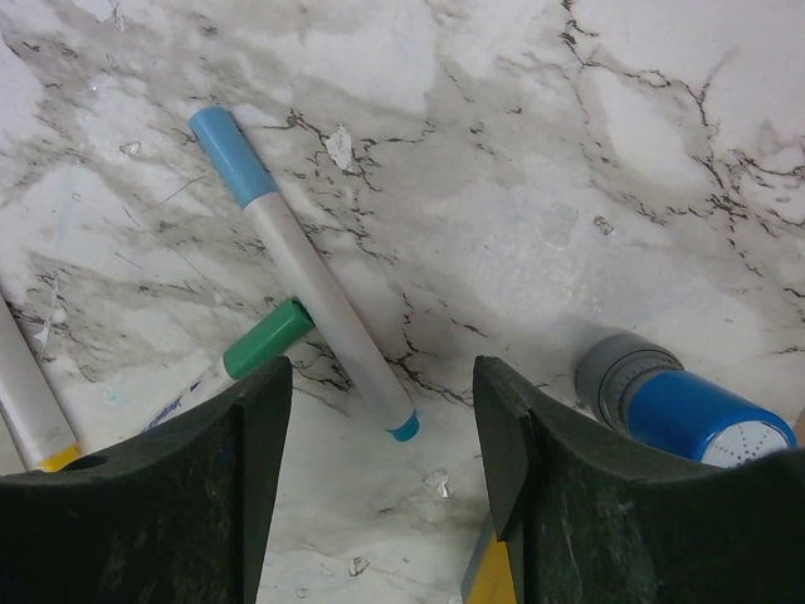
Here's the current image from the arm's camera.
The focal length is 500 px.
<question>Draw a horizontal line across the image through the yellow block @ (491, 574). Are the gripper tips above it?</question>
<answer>Yes.</answer>
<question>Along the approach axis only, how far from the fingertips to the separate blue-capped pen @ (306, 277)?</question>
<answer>2.7 cm.</answer>
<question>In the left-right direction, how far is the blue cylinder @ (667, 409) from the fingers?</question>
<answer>7.5 cm right.</answer>
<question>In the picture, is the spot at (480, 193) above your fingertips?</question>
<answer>Yes.</answer>
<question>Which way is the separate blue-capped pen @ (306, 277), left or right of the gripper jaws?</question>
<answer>Left.</answer>
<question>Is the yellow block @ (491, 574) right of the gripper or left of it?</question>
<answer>Right.</answer>
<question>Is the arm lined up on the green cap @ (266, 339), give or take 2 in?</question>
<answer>Yes.</answer>
